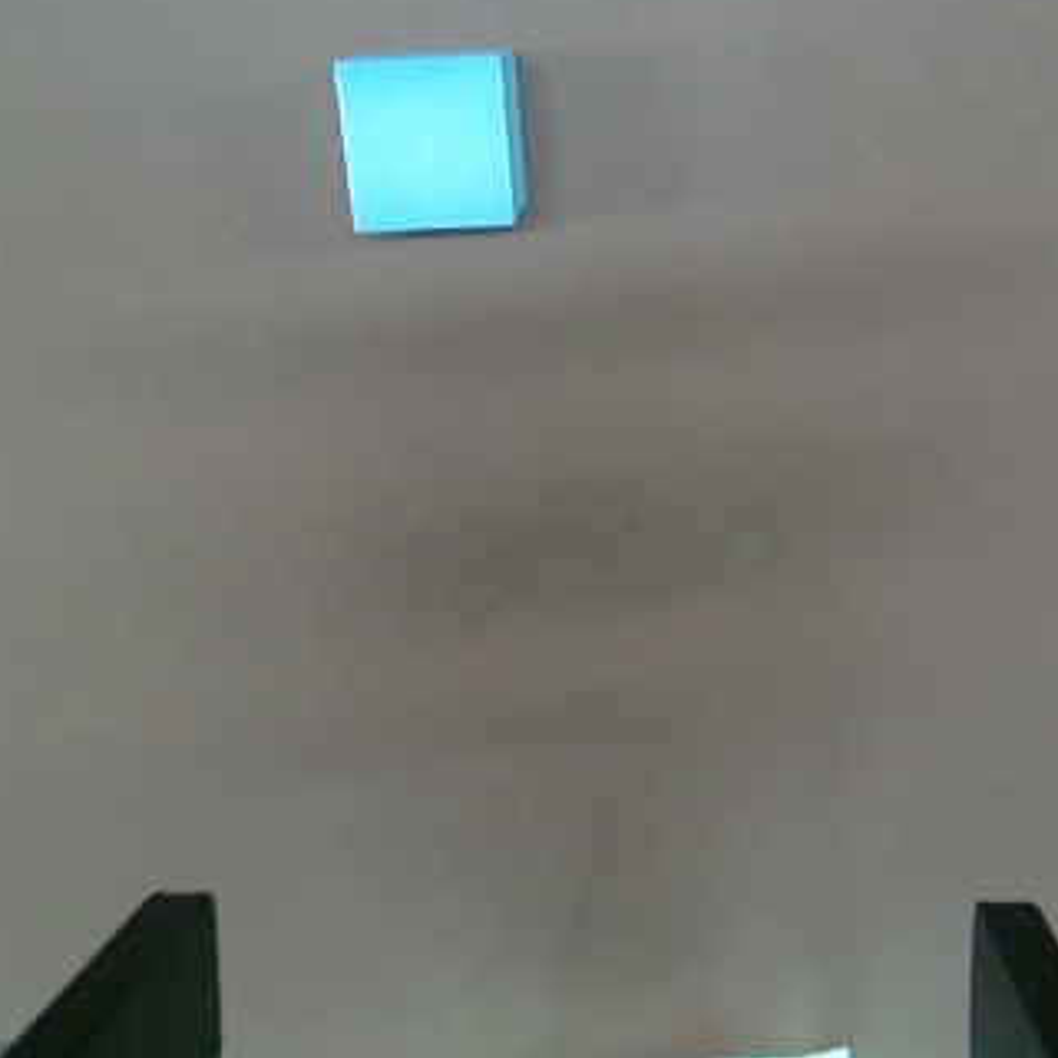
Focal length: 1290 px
The span of the light blue block near (431, 130) from edge to edge is 6.3 cm.
The scene depth at the light blue block near (431, 130) is 46.6 cm.
